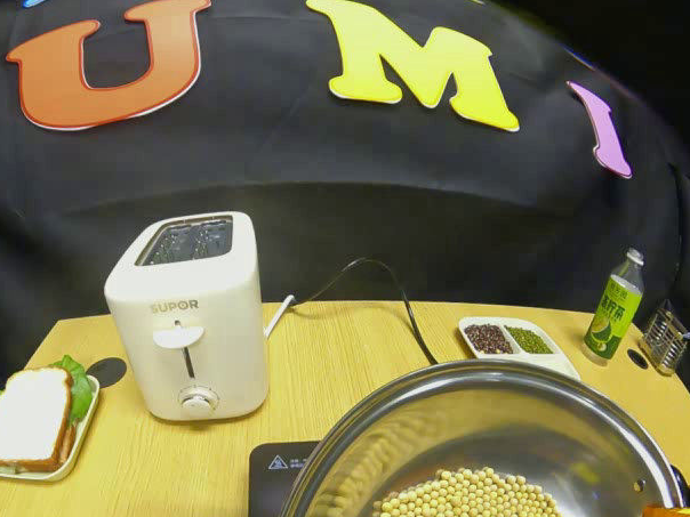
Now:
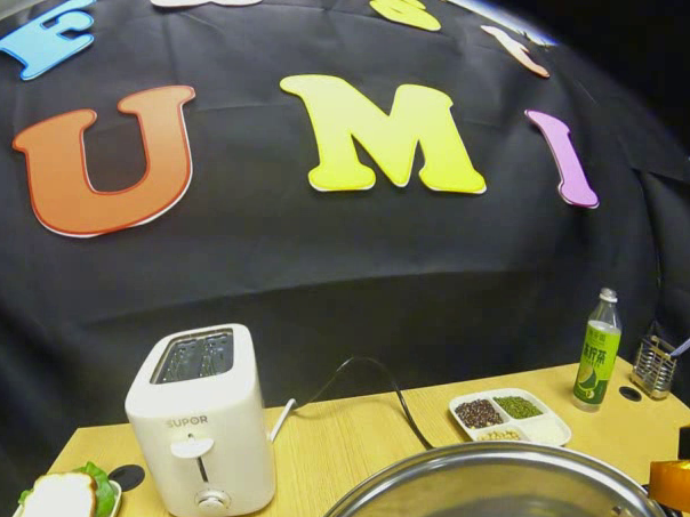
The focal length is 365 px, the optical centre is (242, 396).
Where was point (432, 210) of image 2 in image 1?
[459, 136]
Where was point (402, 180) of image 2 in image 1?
[431, 102]
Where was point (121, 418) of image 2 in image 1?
[102, 307]
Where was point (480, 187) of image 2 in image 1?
[513, 126]
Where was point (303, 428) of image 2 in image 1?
[301, 327]
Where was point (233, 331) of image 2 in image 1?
[233, 218]
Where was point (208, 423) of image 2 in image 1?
[198, 309]
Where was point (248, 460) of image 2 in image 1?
[240, 354]
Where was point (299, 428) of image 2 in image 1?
[297, 326]
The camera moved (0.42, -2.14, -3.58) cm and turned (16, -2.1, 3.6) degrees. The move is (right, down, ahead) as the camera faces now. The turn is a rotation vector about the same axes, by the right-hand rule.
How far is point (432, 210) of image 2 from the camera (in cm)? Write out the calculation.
In image 1: (459, 136)
Lens distortion: too large to triangulate
Estimated depth ≈ 47.0 cm
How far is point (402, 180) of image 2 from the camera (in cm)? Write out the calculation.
In image 1: (431, 102)
Lens distortion: too large to triangulate
Estimated depth ≈ 44.7 cm
